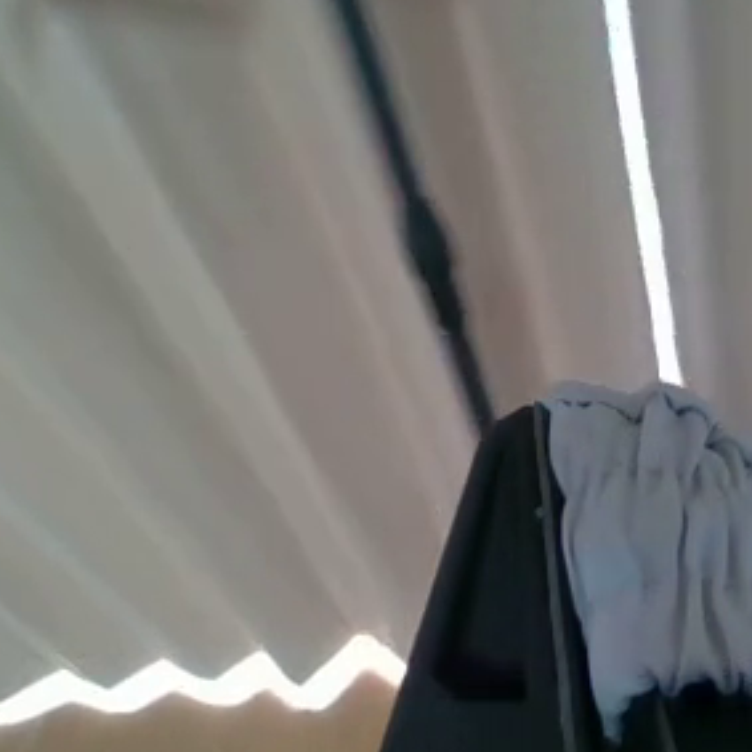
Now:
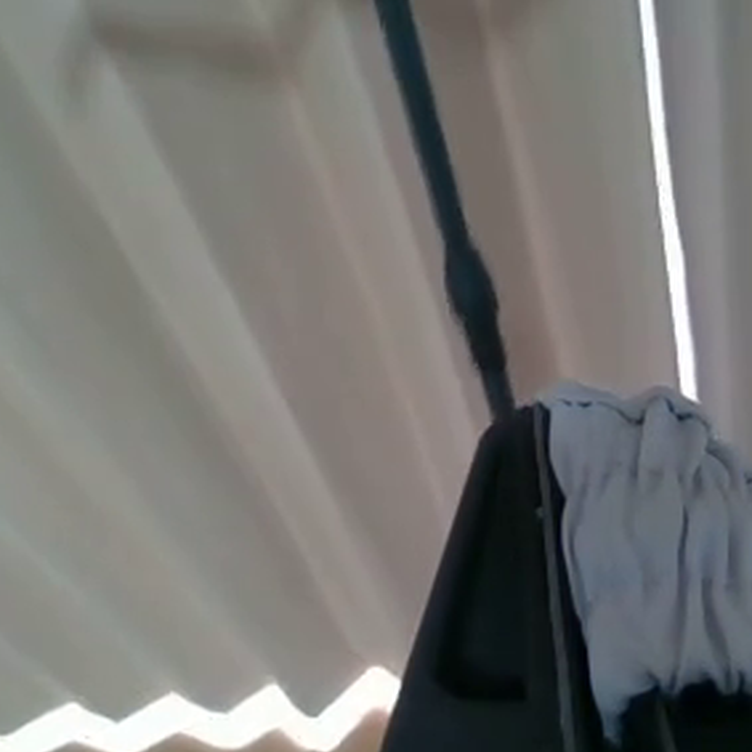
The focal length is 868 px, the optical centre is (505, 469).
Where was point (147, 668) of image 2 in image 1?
[140, 635]
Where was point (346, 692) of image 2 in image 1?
[335, 656]
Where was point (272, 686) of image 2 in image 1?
[261, 653]
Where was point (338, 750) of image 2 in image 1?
[330, 709]
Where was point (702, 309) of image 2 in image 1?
[680, 266]
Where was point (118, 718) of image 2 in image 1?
[109, 685]
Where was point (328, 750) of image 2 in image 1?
[319, 708]
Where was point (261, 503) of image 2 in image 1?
[244, 468]
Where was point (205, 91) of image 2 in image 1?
[162, 45]
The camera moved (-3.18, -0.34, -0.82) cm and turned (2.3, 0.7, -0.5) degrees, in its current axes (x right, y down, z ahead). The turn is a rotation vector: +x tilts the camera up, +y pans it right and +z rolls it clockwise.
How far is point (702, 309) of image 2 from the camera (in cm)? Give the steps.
In image 1: (680, 266)
Lens distortion: small
With the camera's turn undone = (680, 266) rotated by (-2.3, -0.7, 0.5) degrees = (669, 304)
Parallax in x = 669 - 702 = -33 px
Pixels from centre = 669 - 505 = 164 px
Depth = (focal length * move right - pixels from centre * move ahead) / parallax = (868 * (-3.18) - 164 * (-0.82)) / (-33) = (-2760.24 - (-134.48)) / (-33) = -2625.76 / (-33) = 79.6 cm
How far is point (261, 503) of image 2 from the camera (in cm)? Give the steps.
In image 1: (244, 468)
Lens distortion: small
With the camera's turn undone = (244, 468) rotated by (-2.3, -0.7, 0.5) degrees = (232, 501)
Parallax in x = 232 - 261 = -29 px
Pixels from centre = 232 - 505 = -273 px
Depth = (focal length * move right - pixels from centre * move ahead) / parallax = (868 * (-3.18) - (-273) * (-0.82)) / (-29) = (-2760.24 - 223.86) / (-29) = -2984.1 / (-29) = 102.9 cm
